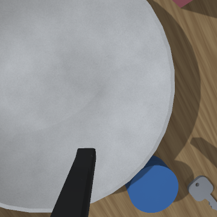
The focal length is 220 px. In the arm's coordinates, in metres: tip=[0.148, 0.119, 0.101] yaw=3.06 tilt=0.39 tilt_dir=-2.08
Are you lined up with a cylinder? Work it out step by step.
Cylinder: at (153, 187)
Going straight down, the gripper lands at: (127, 116)
Error right in the picture ≈ 0.020 m
Error up in the picture ≈ -0.058 m
Picture right, in the arm's axes = (cos(yaw), sin(yaw)) = (cos(3.06), sin(3.06)) = (-0.997, 0.082)
Picture up, in the arm's axes = (-sin(yaw), cos(yaw)) = (-0.082, -0.997)
Move = error right * picture right + error up * picture up = 0.020 * (-0.997, 0.082) + (-0.058) * (-0.082, -0.997) = (-0.015, 0.059) m
Goal = tip + move = (0.148, 0.119) + (-0.015, 0.059) = (0.133, 0.178) m
Length of the move = sqrt((-0.015)^2 + 0.059^2) = 0.061 m
Lined up (within 0.02 m)? 0.061 >= 0.02, so no
